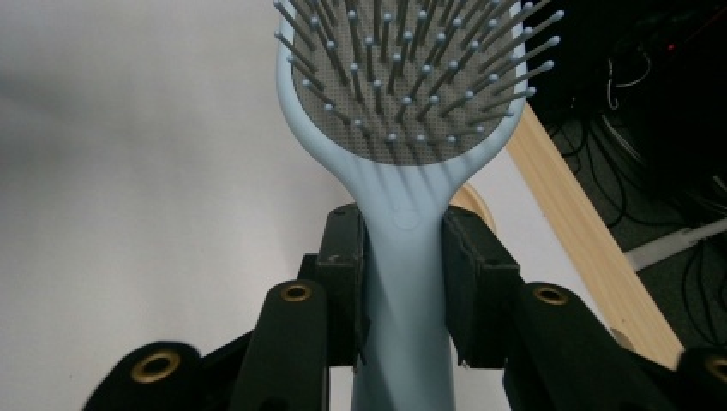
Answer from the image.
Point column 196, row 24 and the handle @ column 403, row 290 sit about 415mm from each other.
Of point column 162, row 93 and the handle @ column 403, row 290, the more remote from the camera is point column 162, row 93.
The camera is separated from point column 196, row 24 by 392mm.
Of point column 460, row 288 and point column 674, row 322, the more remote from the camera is point column 674, row 322.
